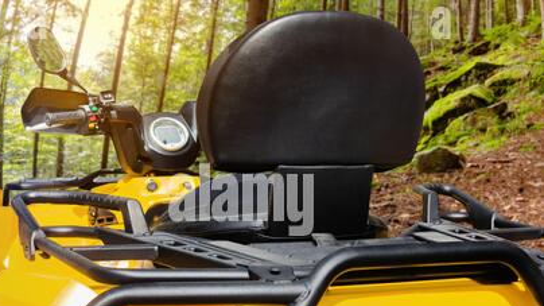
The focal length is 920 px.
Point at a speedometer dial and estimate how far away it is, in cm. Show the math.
Pixel: (168, 134)
Edges: (151, 126), (187, 142)
Span in the image = √((187 − 151)² + (142 − 126)²) = 39 px
True span ≈ 10.1 cm
Distance = focal length × true span ÷ span in the image = 920 × 10.1 ÷ 39 = 238.3 cm
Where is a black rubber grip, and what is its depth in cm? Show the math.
Pixel: (66, 117)
Edges: (46, 119), (85, 115)
Span in the image = √((85 − 46)² + (119 − 115)²) = 39 px
True span ≈ 9.4 cm
Distance = focal length × true span ÷ span in the image = 920 × 9.4 ÷ 39 = 221.7 cm
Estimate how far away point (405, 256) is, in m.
1.38
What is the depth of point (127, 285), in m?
1.35
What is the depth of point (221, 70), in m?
1.56
